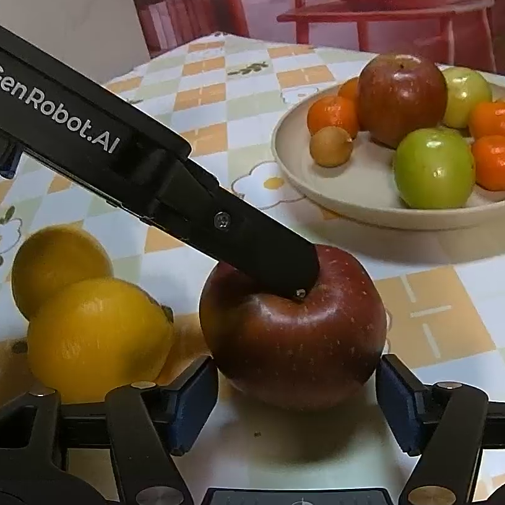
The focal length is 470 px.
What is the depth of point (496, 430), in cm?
8.6
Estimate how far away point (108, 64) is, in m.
1.168
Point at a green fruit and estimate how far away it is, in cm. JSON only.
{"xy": [433, 161], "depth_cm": 22.8}
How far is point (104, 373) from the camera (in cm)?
16.9
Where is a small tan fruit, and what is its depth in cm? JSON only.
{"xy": [330, 146], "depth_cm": 29.2}
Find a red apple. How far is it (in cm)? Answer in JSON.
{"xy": [309, 353], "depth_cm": 12.7}
